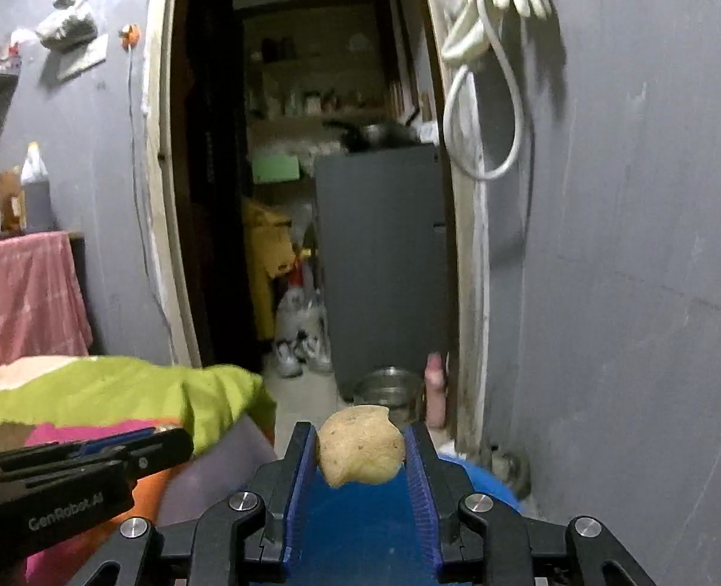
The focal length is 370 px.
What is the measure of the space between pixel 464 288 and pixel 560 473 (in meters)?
0.479

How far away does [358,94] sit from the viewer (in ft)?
6.177

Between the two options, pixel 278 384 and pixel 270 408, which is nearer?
pixel 270 408

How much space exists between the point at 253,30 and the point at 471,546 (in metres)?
2.488

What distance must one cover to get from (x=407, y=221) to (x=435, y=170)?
0.197 meters

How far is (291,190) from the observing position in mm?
1885

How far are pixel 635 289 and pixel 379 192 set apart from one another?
83.5cm

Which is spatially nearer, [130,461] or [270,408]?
[130,461]

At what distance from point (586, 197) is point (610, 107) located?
0.551 ft

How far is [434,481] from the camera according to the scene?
81 millimetres

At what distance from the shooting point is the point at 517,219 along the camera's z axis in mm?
778

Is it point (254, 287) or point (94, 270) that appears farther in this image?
point (254, 287)

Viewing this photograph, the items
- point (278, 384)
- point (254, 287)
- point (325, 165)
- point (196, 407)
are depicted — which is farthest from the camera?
point (254, 287)

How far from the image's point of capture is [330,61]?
183.8cm

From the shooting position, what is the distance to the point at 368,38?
1800mm

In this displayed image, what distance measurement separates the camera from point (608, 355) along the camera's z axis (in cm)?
49.1

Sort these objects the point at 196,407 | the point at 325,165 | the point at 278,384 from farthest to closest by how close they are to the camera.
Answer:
1. the point at 278,384
2. the point at 325,165
3. the point at 196,407

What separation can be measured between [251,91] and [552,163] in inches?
71.33

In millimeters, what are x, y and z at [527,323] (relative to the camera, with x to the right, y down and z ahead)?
(391, 63, 796)

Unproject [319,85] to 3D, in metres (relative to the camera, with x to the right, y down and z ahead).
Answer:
(-0.229, -1.210, 1.874)

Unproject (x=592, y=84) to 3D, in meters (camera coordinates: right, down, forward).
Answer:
(0.368, -0.349, 0.433)

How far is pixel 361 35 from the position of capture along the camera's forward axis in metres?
1.793

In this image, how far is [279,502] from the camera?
7.3 cm
